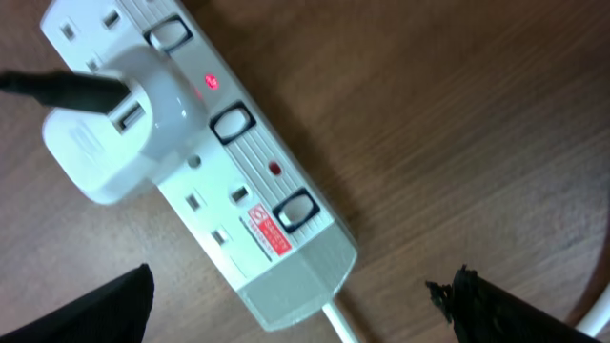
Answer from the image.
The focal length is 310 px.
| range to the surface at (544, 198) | 16 centimeters |
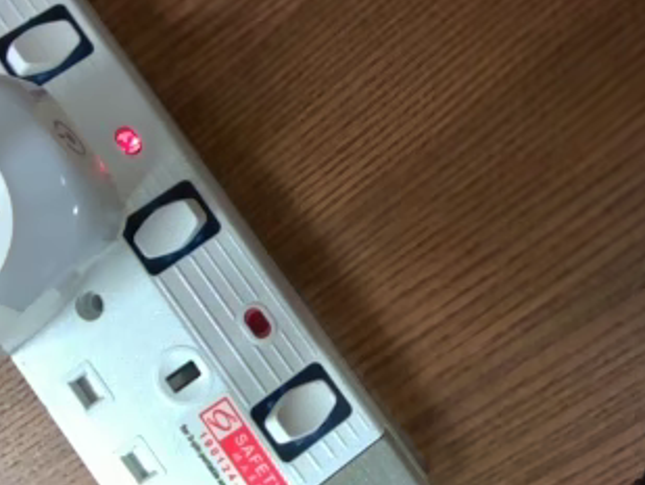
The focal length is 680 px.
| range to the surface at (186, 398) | 16 centimeters |
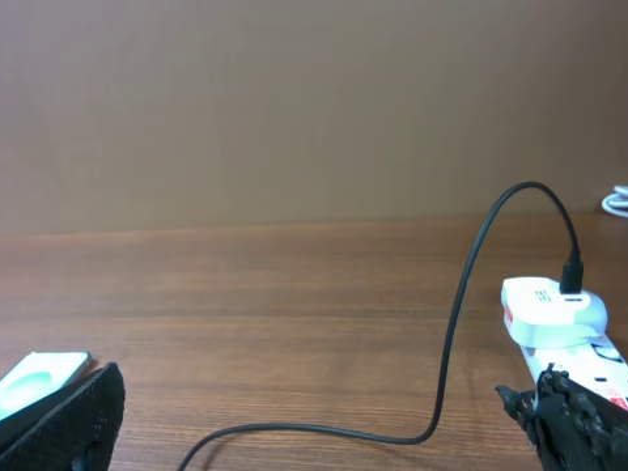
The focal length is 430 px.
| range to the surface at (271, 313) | 44 centimeters |
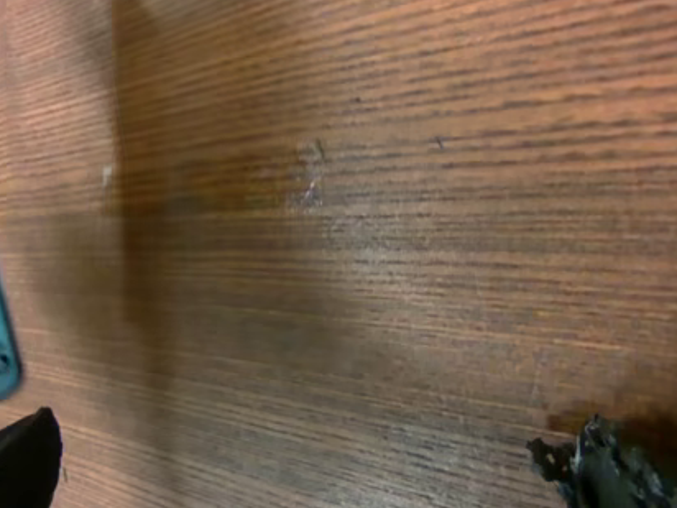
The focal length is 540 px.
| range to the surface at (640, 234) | 10 centimeters |
